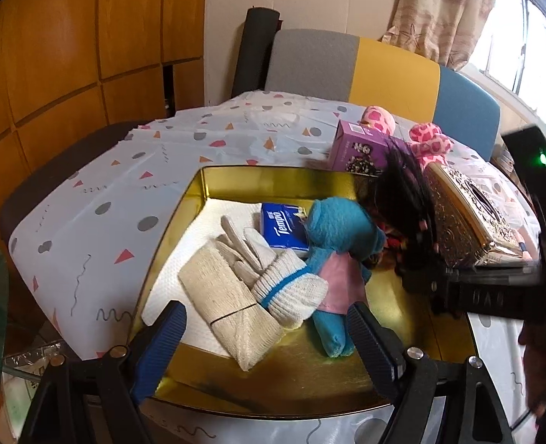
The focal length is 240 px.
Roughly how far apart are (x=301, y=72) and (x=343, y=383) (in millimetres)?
1080

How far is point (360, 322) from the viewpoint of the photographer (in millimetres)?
95

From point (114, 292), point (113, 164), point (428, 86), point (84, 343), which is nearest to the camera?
point (84, 343)

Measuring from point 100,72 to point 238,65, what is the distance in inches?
27.00

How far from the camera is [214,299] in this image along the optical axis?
18.2 cm

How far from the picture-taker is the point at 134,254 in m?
0.245

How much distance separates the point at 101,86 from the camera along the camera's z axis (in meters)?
0.615

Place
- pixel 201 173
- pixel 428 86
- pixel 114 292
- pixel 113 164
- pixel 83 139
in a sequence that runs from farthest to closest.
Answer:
1. pixel 428 86
2. pixel 83 139
3. pixel 113 164
4. pixel 201 173
5. pixel 114 292

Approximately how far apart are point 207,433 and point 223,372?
59 millimetres

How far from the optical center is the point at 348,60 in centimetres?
79.6

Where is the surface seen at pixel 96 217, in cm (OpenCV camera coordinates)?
(-27.1, -1.2, 28.9)

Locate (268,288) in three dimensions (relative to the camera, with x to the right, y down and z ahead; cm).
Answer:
(-0.4, 5.1, 17.7)

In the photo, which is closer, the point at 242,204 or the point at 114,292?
the point at 114,292

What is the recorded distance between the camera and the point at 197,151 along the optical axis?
17.51 inches

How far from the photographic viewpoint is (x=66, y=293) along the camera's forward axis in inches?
7.45

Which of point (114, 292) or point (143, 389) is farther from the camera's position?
point (114, 292)

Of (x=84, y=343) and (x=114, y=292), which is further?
(x=114, y=292)

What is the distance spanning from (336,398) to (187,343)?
0.437 ft

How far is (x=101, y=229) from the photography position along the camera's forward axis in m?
0.271

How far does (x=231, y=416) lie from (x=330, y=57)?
1.128 m

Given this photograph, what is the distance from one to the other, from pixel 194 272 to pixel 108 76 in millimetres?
955

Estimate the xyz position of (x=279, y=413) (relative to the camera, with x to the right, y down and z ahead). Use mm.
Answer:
(6, 147, 138)

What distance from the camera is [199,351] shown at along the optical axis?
170 millimetres
